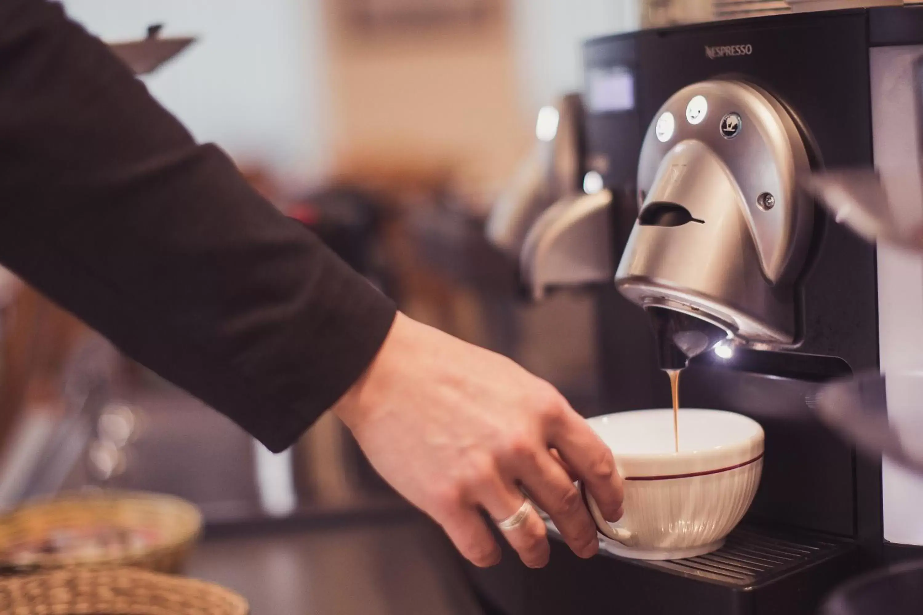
> Estimate, in the real 3D scene, the distance from the white ceramic cup located at (678, 480) to the drip tray located at (751, 558).
A) 3 in B) 6 in
A)
> I need the width of the white ceramic cup located at (678, 480).
A) 2 in B) 4 in
B)
> How wide should I open the fingers to get around the silver brewing head located at (721, 216)?
A) 15 in B) 2 in C) 8 in D) 4 in
D)
